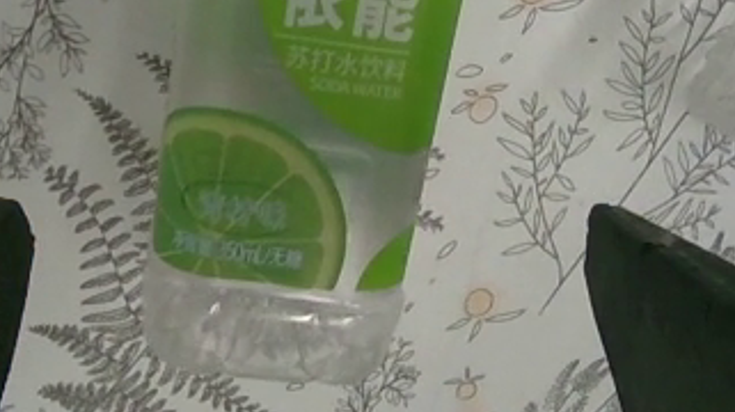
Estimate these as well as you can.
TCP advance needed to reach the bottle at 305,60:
1.4 inches
